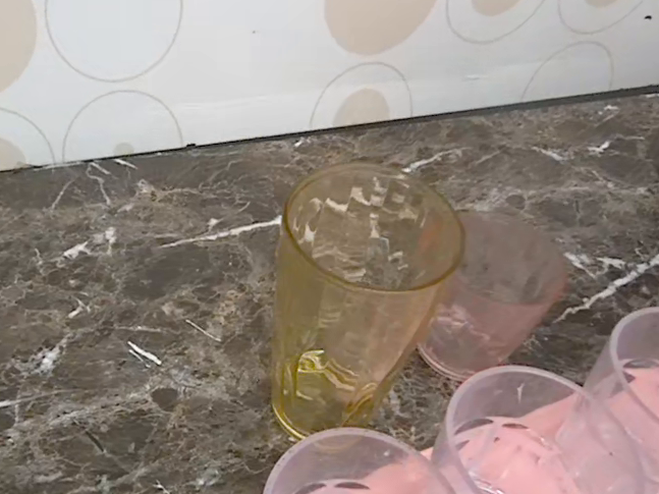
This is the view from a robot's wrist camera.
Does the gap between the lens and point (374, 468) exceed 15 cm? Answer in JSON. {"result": true}
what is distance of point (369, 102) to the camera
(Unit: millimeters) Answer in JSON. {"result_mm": 665}
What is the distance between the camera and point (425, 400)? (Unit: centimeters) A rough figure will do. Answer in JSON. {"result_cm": 44}
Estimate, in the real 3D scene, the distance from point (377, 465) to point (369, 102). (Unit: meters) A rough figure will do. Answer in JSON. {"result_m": 0.42}
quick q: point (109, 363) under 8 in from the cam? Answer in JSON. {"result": false}
